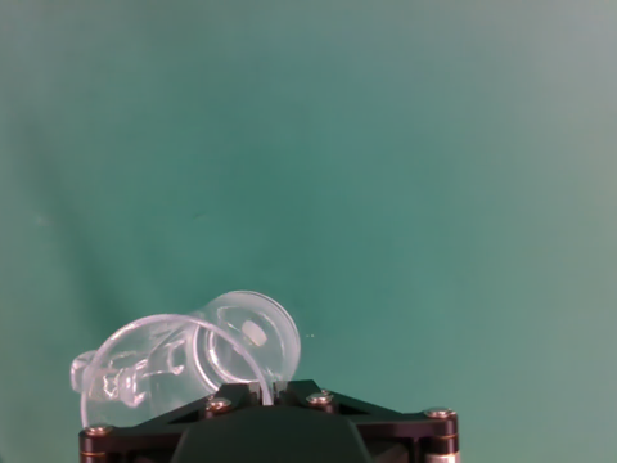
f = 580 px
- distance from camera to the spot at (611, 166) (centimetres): 43
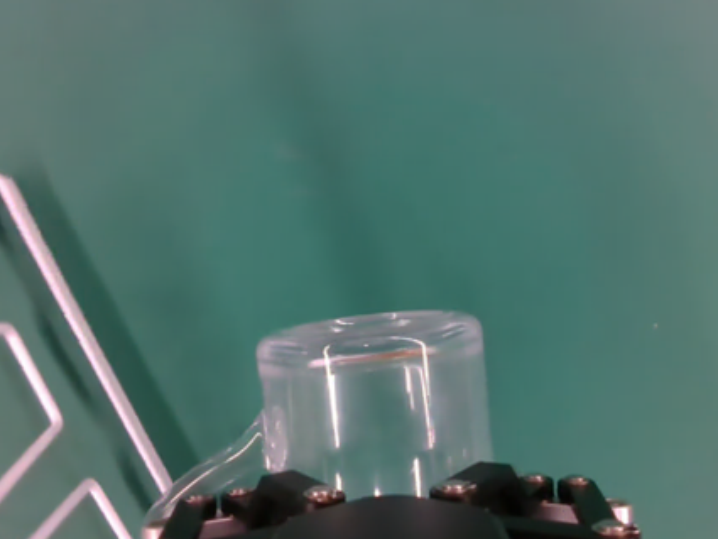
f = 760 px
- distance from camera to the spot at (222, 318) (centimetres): 35
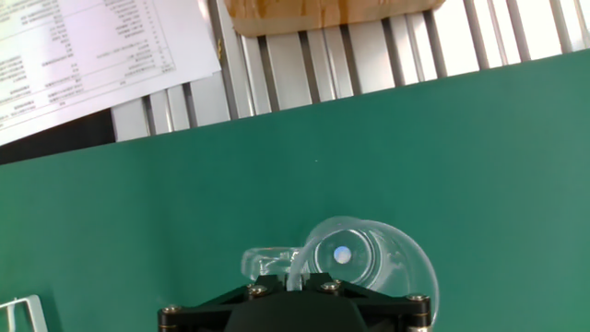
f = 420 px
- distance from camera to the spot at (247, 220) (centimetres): 39
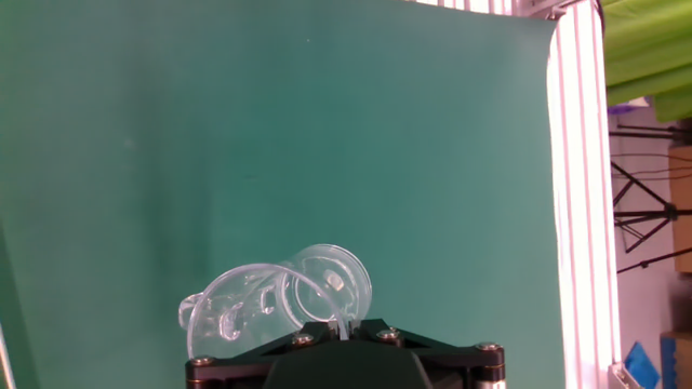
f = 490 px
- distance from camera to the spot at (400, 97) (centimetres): 54
